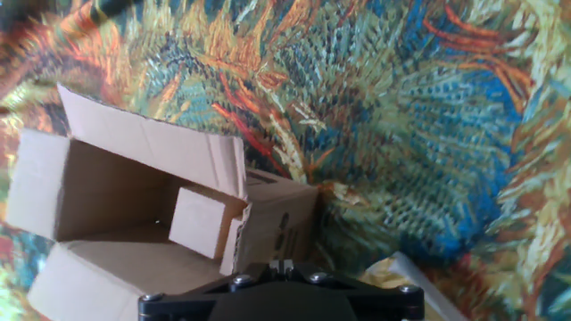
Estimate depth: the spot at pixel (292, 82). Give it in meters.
About 0.445m.
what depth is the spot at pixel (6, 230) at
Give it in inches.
Approximately 26.0in.
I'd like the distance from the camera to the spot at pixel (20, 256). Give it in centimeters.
About 64.6cm.
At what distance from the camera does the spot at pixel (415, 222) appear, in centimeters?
Maybe 38.1cm.
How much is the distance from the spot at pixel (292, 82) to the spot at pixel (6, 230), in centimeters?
About 55.1cm.
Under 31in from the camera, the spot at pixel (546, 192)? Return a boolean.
True
